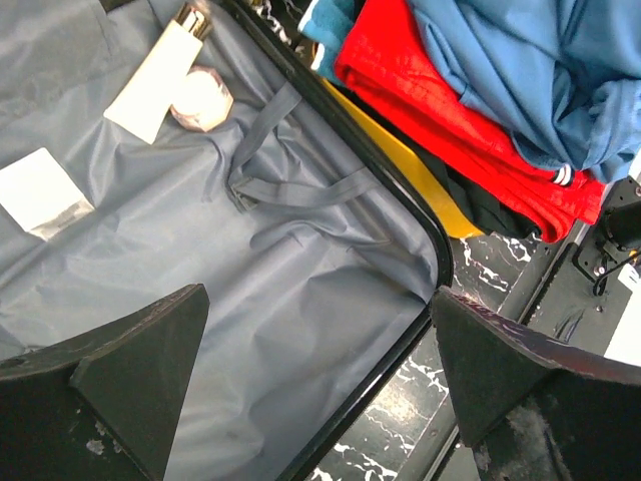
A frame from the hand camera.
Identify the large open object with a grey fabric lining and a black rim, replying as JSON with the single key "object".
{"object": "suitcase"}
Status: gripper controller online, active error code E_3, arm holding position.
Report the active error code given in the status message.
E_3
Need depth of the red garment seen at (441, 90) from the camera. Roughly is fine. Write numbers in words.
Thirteen inches.
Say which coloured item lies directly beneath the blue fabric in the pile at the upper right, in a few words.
The red folded fabric
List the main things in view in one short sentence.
There is an open grey-lined suitcase holding a few small items, a pile of folded clothes, a dark marbled surface and two dark gripper fingers.
How far would I have to move to get from pixel (244, 178) to the point seen at (160, 80) in a straight line? Roughly is fine. Write numbers in words.
Five inches.
